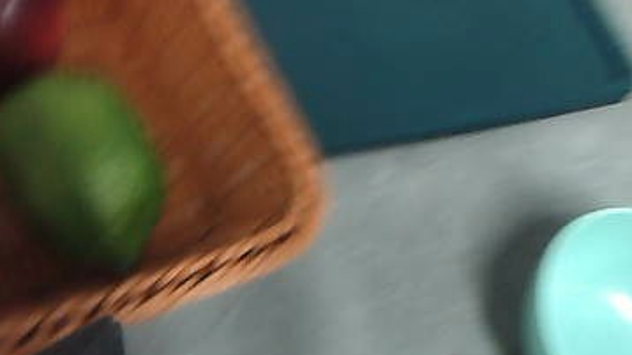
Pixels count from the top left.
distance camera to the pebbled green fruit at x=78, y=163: 29.3 cm
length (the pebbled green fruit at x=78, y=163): 7.5 cm
